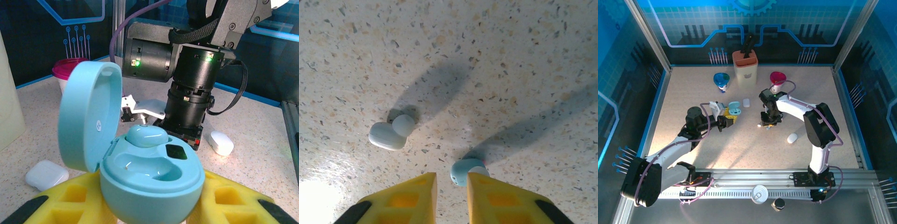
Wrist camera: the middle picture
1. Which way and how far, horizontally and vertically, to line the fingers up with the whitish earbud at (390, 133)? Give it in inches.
left: 1.3 / up: 0.8
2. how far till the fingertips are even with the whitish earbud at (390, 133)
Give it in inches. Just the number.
0.6
